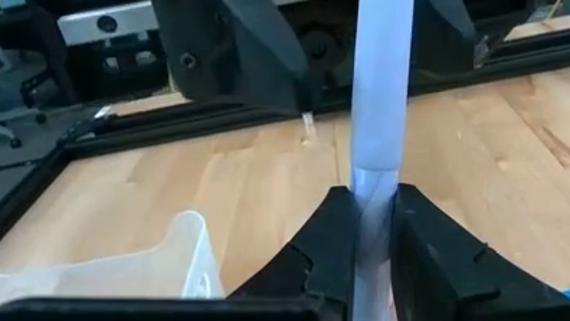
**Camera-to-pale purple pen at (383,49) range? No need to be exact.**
8 centimeters

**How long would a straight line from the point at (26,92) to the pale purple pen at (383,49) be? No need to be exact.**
390 centimeters

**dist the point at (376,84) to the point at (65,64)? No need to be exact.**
12 centimeters

